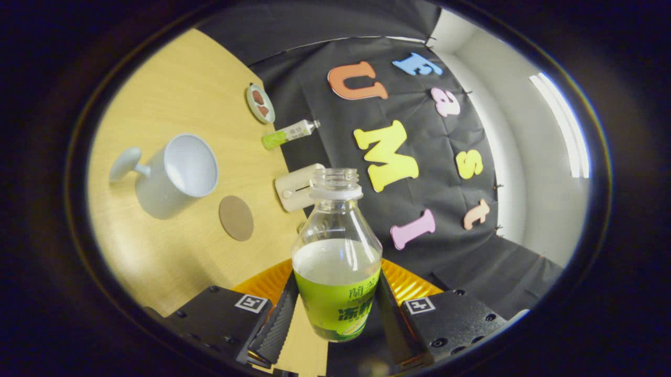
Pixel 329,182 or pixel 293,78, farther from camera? pixel 293,78
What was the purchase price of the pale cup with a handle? The photo does not show its price.
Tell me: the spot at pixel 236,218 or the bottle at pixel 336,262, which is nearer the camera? the bottle
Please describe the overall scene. A gripper holds or surrounds a clear, uncapped bottle with a green label in front of a light-coloured table. A pale cup with a handle, a brown disc and several other small items are on the table. Beyond it, colourful letters are displayed against a dark, fabric-like backdrop.
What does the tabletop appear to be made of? Wood or wood-like laminate
